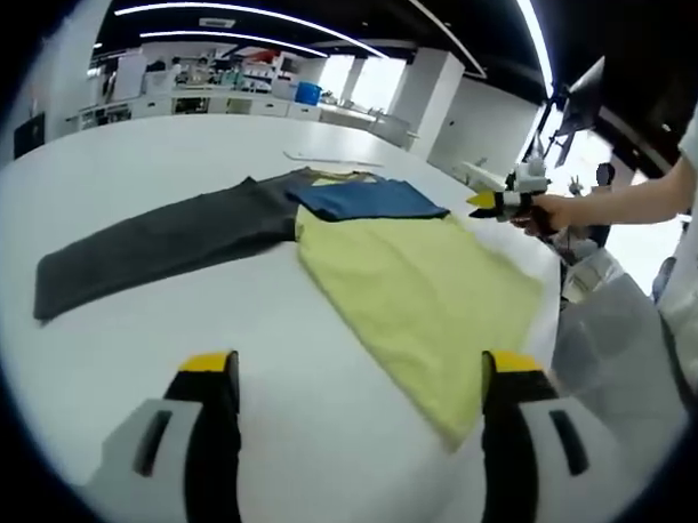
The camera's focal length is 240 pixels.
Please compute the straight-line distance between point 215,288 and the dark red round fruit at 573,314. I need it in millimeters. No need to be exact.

not in this picture

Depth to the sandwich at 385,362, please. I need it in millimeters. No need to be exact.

can't see any sandwich

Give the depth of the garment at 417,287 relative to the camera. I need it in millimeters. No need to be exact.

249

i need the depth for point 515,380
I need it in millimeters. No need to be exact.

69

